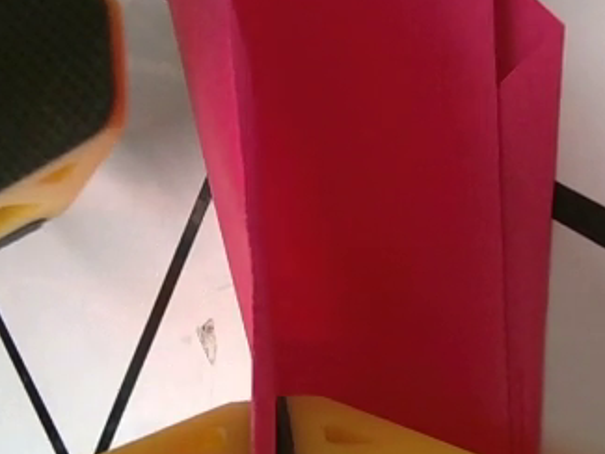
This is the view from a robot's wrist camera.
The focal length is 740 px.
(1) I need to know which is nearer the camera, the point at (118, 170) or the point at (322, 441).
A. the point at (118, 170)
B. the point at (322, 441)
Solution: B.
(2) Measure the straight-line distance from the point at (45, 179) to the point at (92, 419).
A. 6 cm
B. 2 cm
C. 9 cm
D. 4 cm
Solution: C.
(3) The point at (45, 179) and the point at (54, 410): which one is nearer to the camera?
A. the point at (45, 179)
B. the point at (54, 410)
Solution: A.
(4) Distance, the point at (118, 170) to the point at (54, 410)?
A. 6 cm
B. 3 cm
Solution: A.
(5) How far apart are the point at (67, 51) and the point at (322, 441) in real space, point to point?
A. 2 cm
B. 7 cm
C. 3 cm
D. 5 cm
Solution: D.
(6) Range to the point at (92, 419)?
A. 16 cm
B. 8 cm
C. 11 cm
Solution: A.
